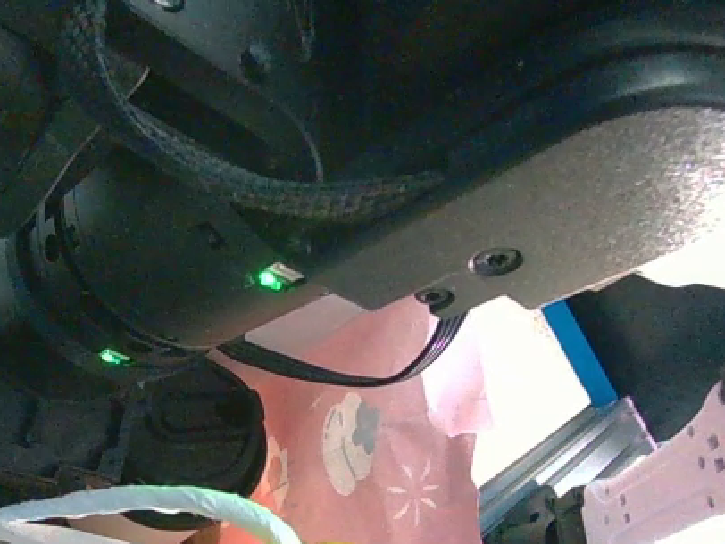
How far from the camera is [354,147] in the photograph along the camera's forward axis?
0.097 m

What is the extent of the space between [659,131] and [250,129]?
0.167 ft

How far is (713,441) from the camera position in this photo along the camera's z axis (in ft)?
1.077

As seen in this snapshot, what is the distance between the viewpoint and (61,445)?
188 millimetres

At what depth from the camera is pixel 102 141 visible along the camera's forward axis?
0.354 feet

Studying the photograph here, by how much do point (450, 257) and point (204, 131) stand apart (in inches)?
1.52

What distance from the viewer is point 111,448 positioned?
19.8cm

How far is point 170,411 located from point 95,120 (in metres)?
0.199

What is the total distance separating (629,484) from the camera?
40.7cm

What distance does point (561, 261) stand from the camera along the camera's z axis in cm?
9.6

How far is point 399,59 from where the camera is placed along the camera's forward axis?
3.22 inches

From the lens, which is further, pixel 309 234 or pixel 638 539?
pixel 638 539

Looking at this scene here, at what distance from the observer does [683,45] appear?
0.251ft

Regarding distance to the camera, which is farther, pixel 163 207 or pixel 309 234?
pixel 163 207

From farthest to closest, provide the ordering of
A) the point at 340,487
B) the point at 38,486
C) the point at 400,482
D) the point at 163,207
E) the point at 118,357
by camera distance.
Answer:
the point at 340,487 → the point at 400,482 → the point at 38,486 → the point at 118,357 → the point at 163,207

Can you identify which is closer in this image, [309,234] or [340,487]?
[309,234]

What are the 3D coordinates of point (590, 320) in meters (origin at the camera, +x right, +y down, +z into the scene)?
(0.261, 0.057, 0.826)

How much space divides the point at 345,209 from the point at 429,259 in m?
0.014

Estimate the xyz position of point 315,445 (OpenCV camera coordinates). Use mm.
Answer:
(-19, 71, 278)

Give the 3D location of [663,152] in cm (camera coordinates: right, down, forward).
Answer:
(3.2, -1.3, 7.9)

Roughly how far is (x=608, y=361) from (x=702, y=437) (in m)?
0.501

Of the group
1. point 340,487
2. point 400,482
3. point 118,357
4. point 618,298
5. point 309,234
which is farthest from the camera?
point 618,298

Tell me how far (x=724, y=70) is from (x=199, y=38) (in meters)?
0.060
